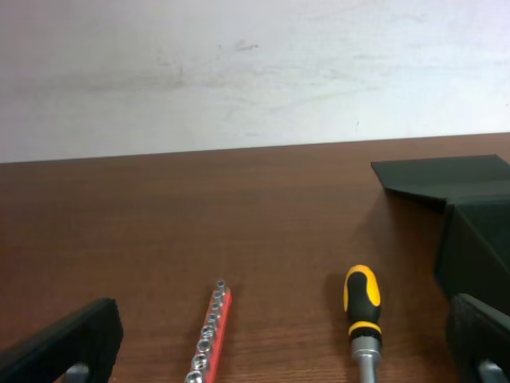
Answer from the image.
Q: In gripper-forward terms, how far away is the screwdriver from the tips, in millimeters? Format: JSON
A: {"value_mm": 153}
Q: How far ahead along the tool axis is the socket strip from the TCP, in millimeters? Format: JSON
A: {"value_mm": 111}
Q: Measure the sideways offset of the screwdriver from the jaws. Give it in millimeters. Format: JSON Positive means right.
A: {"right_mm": 64}
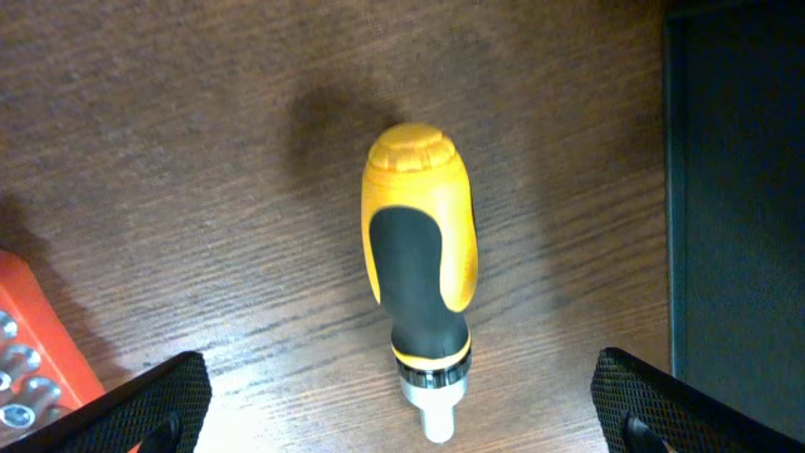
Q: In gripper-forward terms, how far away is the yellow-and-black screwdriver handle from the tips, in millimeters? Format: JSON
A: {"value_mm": 15}
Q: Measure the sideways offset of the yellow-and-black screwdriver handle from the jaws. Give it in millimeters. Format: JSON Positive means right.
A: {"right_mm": 4}
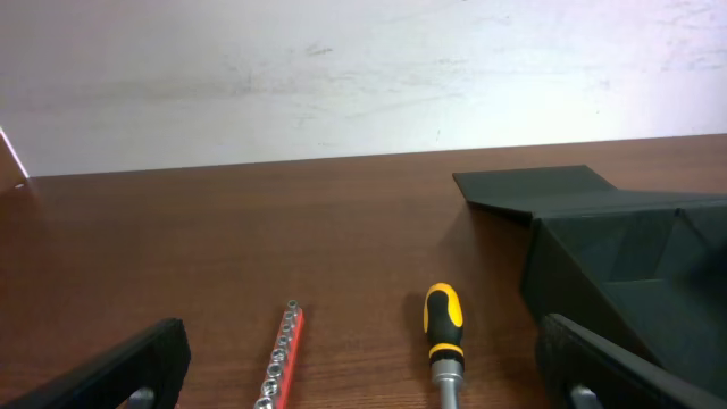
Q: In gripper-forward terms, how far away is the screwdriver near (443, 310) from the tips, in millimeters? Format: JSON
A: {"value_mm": 151}
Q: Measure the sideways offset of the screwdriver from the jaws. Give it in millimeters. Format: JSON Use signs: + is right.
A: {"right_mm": 62}
